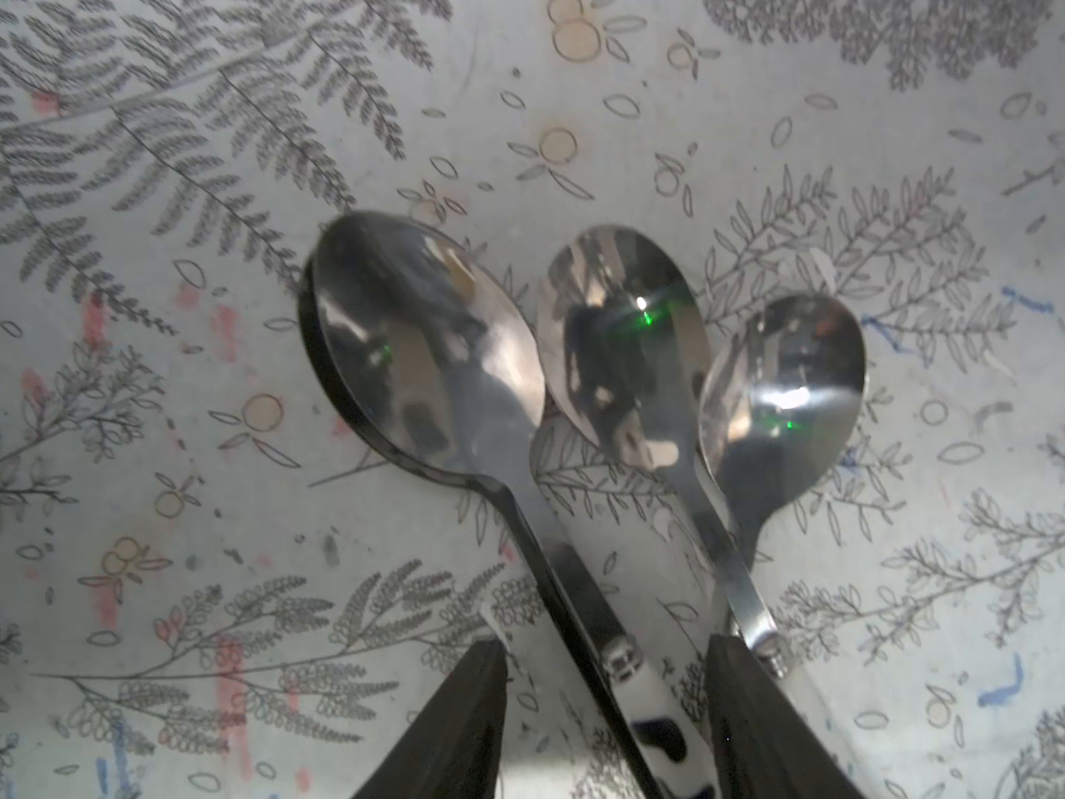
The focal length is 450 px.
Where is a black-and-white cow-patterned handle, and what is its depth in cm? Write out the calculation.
Position in the image: (669, 742)
Edge pixels: (641, 752), (692, 723)
Size in the image = √((692 - 641)² + (752 - 723)²) = 59 px
Real size ≈ 1.2 cm
Distance = focal length × real size / size in the image = 450 × 1.2 / 59 = 9.2 cm
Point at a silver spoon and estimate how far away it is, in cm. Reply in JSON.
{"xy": [781, 403], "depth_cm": 9.3}
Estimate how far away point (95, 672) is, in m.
0.098
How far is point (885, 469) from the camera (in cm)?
10.7
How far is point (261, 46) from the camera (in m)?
0.102
